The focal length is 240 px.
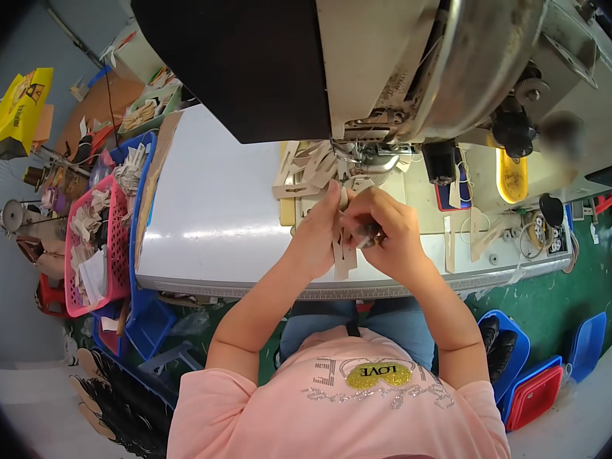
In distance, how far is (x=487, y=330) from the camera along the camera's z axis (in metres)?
0.784

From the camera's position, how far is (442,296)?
25.5cm

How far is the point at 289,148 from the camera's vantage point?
0.459 m

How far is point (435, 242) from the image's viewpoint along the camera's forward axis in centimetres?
40.7

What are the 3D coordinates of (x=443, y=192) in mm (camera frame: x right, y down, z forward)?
(265, -72, 394)

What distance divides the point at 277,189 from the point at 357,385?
0.369m

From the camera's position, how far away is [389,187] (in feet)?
1.374

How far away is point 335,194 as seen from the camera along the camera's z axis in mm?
247

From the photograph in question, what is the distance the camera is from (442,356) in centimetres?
30.1

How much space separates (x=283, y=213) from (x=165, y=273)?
31.7 centimetres

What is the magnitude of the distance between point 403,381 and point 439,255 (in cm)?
26.3

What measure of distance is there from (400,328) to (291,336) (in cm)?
26.8

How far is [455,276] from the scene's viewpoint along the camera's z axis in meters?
0.380

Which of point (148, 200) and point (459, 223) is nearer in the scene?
point (459, 223)

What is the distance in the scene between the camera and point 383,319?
0.536 meters

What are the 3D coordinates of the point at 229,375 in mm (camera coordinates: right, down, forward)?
(-100, 187, 247)

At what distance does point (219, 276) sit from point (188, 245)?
4.09 inches

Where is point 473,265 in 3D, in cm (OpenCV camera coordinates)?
(32.8, 7.2, 37.4)

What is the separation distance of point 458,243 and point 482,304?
913mm
